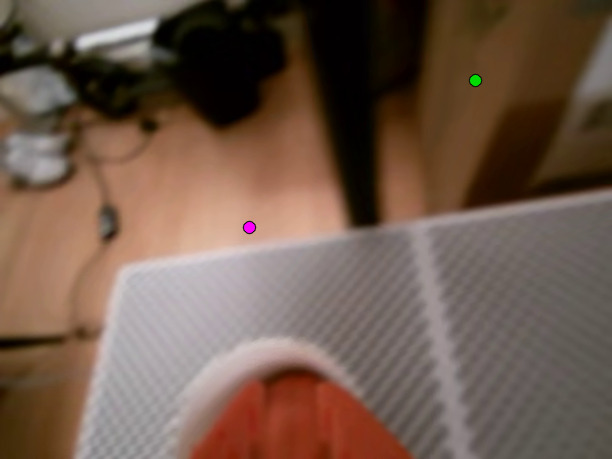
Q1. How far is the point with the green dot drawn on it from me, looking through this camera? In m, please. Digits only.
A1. 0.411

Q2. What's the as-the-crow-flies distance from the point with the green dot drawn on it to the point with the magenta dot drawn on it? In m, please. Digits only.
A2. 0.595

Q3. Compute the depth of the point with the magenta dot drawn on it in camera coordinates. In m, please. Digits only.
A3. 0.857

